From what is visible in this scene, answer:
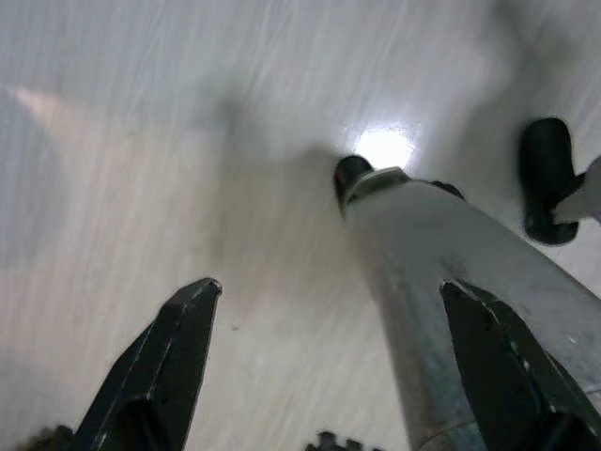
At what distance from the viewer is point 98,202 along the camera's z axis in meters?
0.639

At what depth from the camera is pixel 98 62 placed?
1.942ft

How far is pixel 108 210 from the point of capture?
641 mm

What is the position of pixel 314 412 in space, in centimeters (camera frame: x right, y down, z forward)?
(2.1, 35.2, 71.2)

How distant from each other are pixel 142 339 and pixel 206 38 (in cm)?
59.4

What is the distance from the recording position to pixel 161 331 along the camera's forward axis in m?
0.081

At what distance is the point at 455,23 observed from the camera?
0.539 m

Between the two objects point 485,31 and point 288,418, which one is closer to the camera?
point 485,31

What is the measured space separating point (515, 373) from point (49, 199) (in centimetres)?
74.5

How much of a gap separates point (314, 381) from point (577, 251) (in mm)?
505

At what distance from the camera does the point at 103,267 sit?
0.662m

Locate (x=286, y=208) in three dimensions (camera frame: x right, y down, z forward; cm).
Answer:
(-2.6, -2.6, 61.8)

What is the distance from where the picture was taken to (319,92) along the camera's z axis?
578 millimetres

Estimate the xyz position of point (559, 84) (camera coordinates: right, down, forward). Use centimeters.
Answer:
(38.2, -20.8, 56.4)

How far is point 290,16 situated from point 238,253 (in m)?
0.373

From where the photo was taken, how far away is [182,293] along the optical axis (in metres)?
0.095

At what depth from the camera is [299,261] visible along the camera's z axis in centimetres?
63.7

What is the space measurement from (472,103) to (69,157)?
2.117 feet

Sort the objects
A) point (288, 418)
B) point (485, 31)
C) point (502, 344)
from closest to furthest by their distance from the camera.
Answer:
point (502, 344) < point (485, 31) < point (288, 418)

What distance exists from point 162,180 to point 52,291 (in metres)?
0.296

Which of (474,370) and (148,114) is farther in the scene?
(148,114)

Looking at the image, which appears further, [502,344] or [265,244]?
[265,244]

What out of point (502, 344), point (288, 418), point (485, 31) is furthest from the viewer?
point (288, 418)
